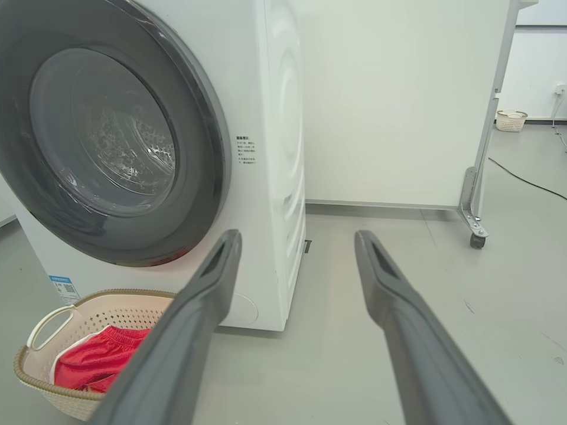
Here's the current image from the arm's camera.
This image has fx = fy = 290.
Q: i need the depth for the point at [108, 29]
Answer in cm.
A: 38.8 cm
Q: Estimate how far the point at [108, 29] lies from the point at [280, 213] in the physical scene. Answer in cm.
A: 36.9 cm
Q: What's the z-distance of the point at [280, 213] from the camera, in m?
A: 0.556 m
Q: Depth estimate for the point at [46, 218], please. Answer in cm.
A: 53.9 cm
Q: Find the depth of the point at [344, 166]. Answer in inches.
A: 40.2 in
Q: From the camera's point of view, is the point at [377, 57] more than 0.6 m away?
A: yes
